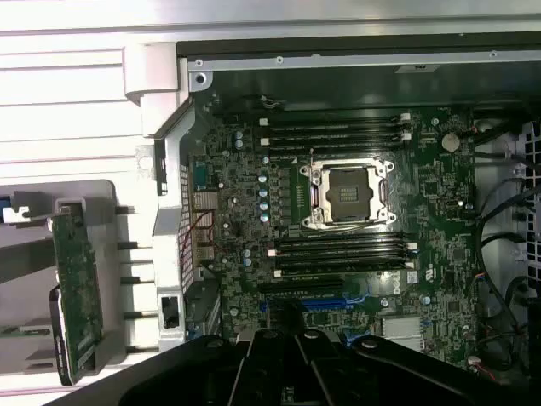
What distance separates the spot at (x=192, y=78) from the camera?
Answer:
about 21cm
Camera-to-spot at (x=428, y=22) range?
Answer:
about 37cm
how about the spot at (x=135, y=304), is it farther than 56cm from the camera
Reply YES or NO.
Answer:
NO
Range to the spot at (x=317, y=15)?
Answer:
about 37cm
Find the depth of the spot at (x=430, y=255).
Answer:
about 37cm
distance camera the spot at (x=520, y=98)
Answer:
about 34cm
